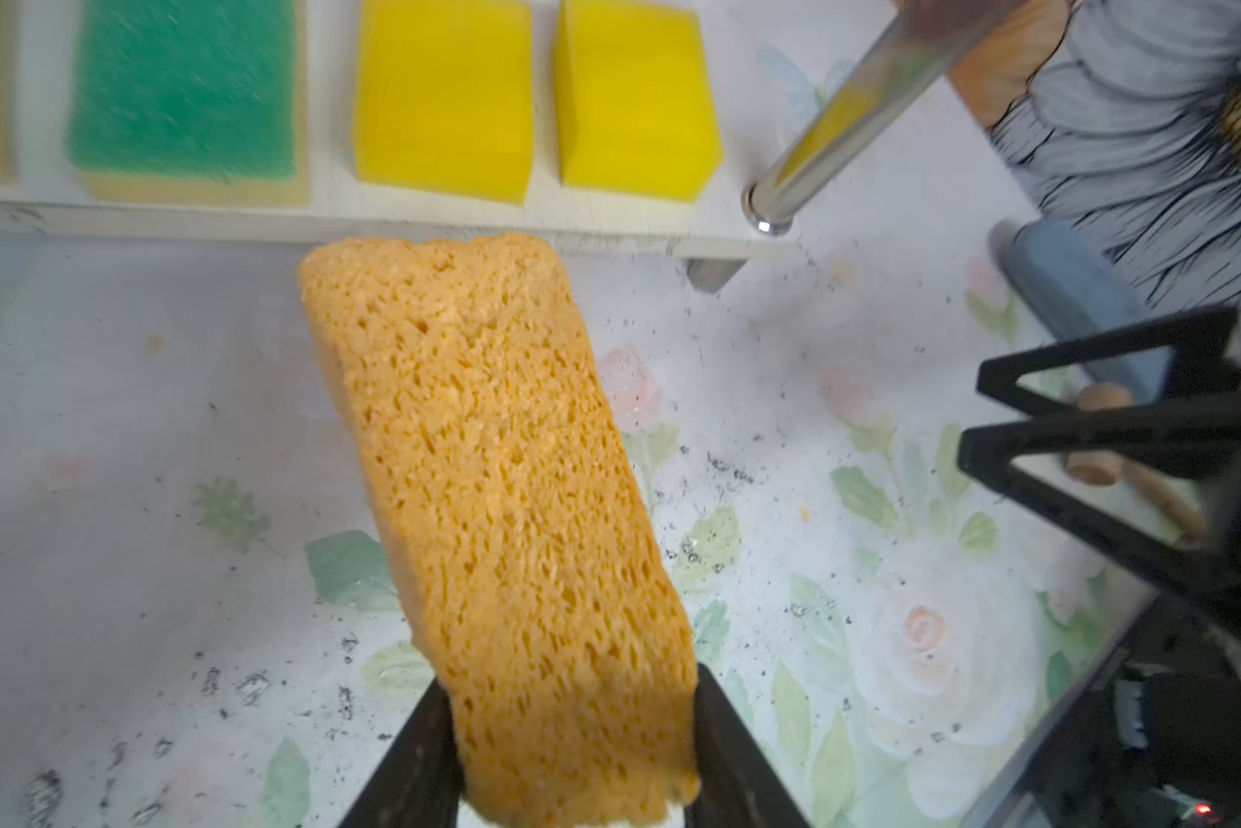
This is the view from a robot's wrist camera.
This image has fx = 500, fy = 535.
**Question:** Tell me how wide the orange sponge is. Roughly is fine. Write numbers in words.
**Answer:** five centimetres

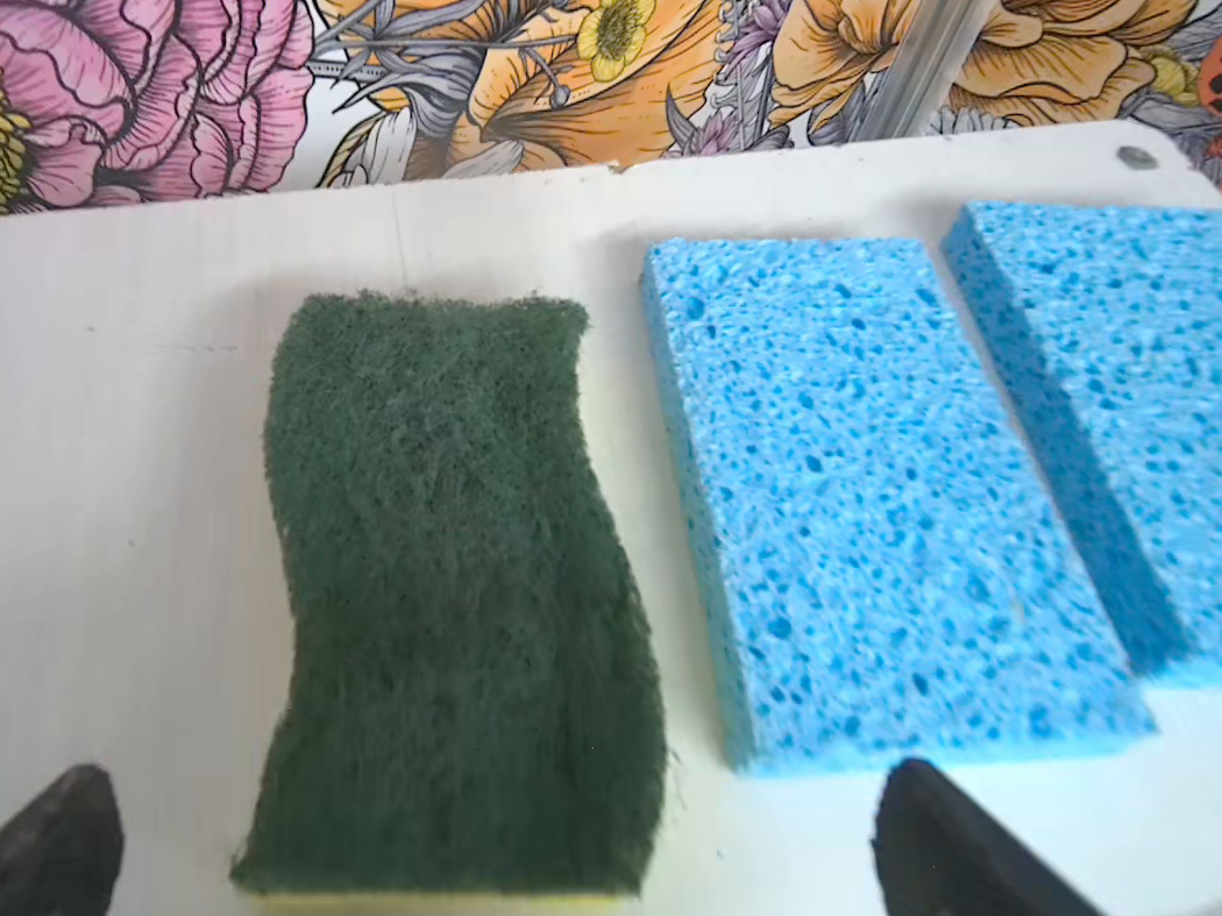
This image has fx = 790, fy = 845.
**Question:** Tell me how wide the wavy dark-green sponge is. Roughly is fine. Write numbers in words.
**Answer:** six centimetres

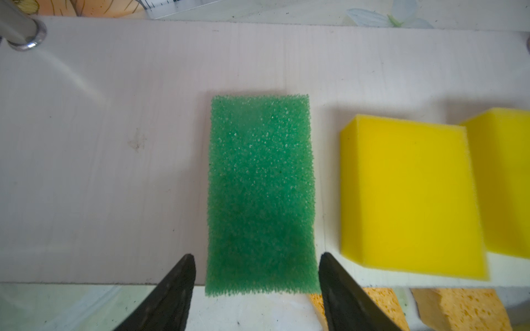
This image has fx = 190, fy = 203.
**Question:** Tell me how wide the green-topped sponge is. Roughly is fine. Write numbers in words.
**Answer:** seven centimetres

